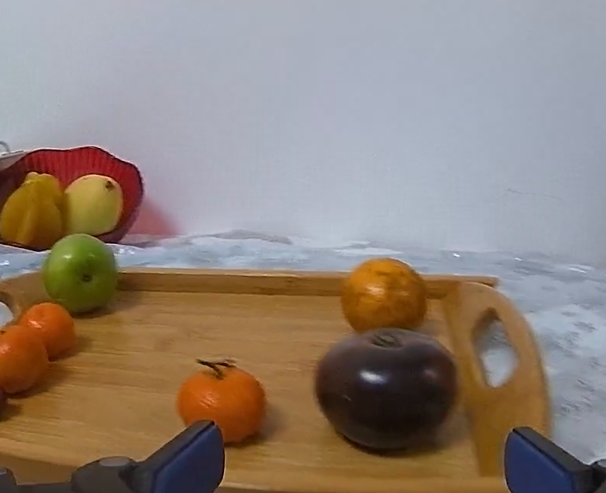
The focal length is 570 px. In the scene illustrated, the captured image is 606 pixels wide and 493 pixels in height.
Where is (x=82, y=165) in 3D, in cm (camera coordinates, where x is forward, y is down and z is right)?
(74.8, -11.5, -30.5)

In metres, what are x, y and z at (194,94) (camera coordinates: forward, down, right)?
(0.769, -0.211, -0.153)

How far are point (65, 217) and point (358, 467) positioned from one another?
0.497 meters

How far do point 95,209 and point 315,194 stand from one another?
296 mm

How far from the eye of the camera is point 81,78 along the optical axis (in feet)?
2.595

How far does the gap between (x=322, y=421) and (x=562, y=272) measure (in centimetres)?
39.7

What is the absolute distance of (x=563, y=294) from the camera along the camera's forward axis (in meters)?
0.476

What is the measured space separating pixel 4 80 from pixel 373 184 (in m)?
0.612

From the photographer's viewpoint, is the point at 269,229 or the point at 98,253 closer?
the point at 98,253

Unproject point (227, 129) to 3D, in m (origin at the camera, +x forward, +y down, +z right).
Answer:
(0.772, -0.161, -0.105)

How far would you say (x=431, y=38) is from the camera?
696 millimetres

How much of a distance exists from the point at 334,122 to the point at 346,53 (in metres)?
0.093

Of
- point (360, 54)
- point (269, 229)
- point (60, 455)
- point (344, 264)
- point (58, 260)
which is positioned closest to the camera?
point (60, 455)

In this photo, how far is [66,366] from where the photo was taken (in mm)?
328

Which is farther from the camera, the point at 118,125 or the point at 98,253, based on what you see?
the point at 118,125

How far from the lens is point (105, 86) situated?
78.9cm

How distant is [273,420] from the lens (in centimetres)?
27.0

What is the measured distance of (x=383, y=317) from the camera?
33.3 cm

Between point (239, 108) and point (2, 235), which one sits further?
point (239, 108)

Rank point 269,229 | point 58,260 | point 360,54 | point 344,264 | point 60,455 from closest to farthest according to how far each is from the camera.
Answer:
point 60,455 < point 58,260 < point 344,264 < point 360,54 < point 269,229

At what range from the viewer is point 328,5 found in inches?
27.92

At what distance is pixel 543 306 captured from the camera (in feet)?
1.448

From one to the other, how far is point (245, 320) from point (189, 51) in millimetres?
499
